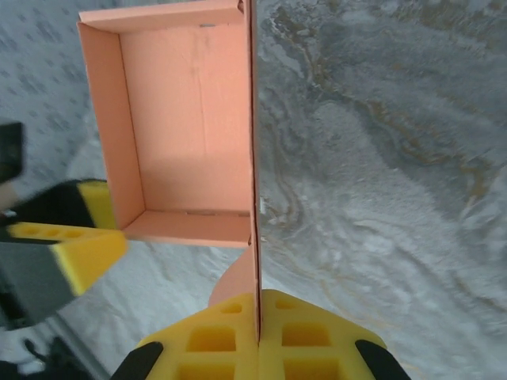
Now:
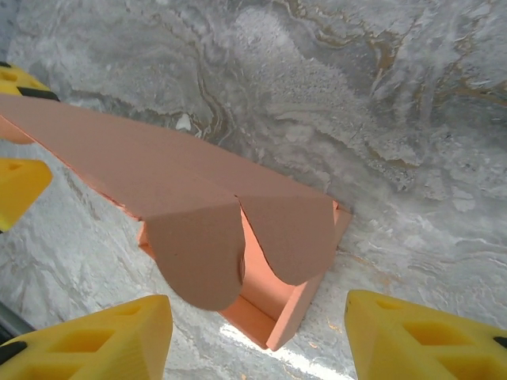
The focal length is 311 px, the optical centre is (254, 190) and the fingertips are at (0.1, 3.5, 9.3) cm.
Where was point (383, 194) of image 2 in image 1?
[472, 331]
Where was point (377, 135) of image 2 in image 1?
[466, 267]
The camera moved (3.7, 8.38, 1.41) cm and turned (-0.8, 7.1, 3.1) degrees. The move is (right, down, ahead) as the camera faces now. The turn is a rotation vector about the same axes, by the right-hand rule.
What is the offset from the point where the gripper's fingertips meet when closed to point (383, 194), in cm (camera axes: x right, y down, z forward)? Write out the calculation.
Match in image 1: (472, 331)
Lens distortion: small
With the camera's turn undone = (472, 331) rotated by (0.8, -7.1, -3.1) degrees = (424, 306)
Shift in y = 306 - 194 = 112 px
Pixels from centre = 306 - 190 = 116 px
Depth = (focal length * move down - pixels from centre * move ahead) / shift = (311 * 8.38 - 116 * 1.41) / 112 = (2606.18 - 163.56) / 112 = 2442.62 / 112 = 21.8 cm
Right of the camera = (x - centre x) * depth / focal length = (383 - 254) * 21.8 / 311 = 9.0 cm
Down from the camera = (y - centre y) * depth / focal length = (194 - 190) * 21.8 / 311 = 0.3 cm
From the fingertips = (right, down, depth) - fingertips = (9.0, 0.3, 21.8) - (0.1, 3.5, 9.3) = (8.9, -3.2, 12.5) cm
Would the fingertips close on that exact spot? no
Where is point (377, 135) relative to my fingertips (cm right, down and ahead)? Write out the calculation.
Match in image 1: (466, 267)
Lens distortion: small
With the camera's turn undone = (466, 267) rotated by (0.8, -7.1, -3.1) degrees = (417, 247)
Shift in y = 247 - 135 = 112 px
Pixels from centre = 247 - 190 = 57 px
Depth = (focal length * move down - pixels from centre * move ahead) / shift = (311 * 8.38 - 57 * 1.41) / 112 = (2606.18 - 80.37) / 112 = 2525.81 / 112 = 22.6 cm
Right of the camera = (x - centre x) * depth / focal length = (377 - 254) * 22.6 / 311 = 8.9 cm
Down from the camera = (y - centre y) * depth / focal length = (135 - 190) * 22.6 / 311 = -4.0 cm
From the fingertips = (right, down, depth) - fingertips = (8.9, -4.0, 22.6) - (0.1, 3.5, 9.3) = (8.8, -7.5, 13.3) cm
Would the fingertips close on that exact spot? no
